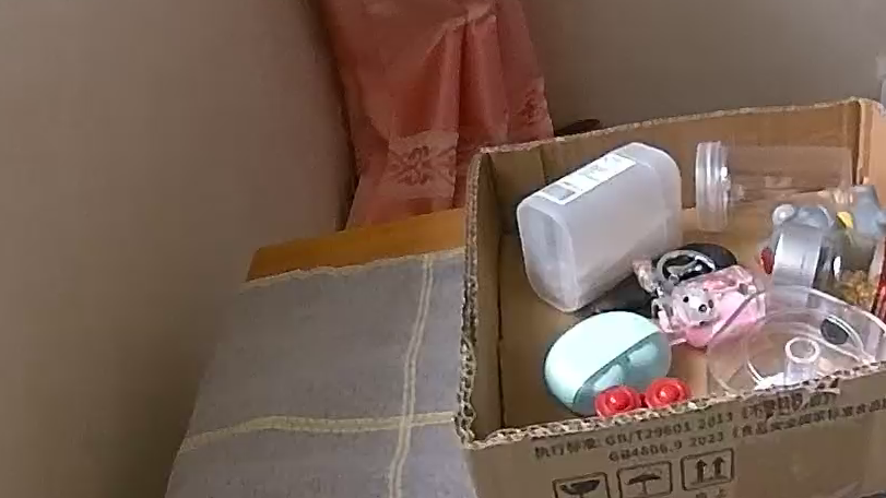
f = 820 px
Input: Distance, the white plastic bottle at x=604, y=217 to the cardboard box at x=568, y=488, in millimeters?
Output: Approximately 163 mm.
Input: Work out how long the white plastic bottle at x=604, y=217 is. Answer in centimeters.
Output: Roughly 9.5 cm.
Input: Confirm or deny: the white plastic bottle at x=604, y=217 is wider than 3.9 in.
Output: no
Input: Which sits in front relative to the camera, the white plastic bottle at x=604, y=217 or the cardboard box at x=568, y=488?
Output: Closer: the cardboard box
